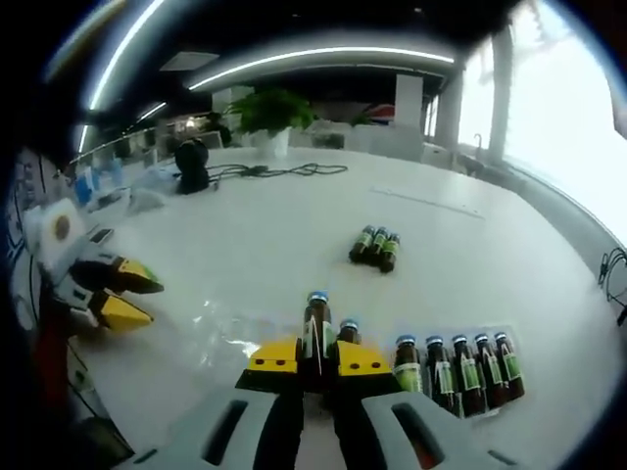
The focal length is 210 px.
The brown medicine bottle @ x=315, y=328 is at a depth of 10.4 centimetres.
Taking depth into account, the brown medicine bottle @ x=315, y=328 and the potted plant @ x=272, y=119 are 79.2 centimetres apart.
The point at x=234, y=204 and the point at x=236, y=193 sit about 6.7 centimetres from each other.
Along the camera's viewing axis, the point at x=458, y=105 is 261.0 centimetres out.
